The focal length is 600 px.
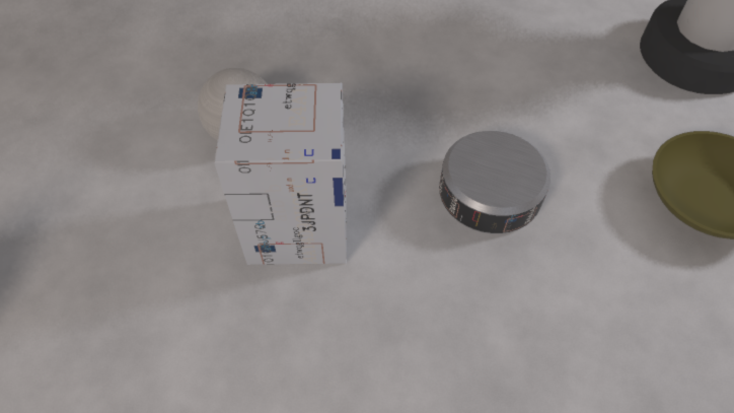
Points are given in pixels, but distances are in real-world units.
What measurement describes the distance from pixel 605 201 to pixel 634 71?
0.165m

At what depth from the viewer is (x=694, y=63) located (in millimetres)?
554

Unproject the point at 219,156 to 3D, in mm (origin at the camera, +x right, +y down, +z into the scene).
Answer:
(-90, -30, 367)

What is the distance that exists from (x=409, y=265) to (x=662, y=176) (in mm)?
227

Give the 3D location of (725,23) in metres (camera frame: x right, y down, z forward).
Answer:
(0.311, -0.158, 0.538)

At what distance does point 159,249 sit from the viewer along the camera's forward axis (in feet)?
1.565

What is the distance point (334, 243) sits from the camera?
0.445 metres

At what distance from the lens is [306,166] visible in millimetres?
371

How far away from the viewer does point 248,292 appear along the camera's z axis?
456 millimetres

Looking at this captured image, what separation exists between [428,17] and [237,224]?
0.339m

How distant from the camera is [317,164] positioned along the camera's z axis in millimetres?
369

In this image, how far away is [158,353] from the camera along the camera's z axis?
0.427 metres

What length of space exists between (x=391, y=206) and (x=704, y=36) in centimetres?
32.5

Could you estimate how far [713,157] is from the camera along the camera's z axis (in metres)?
0.520
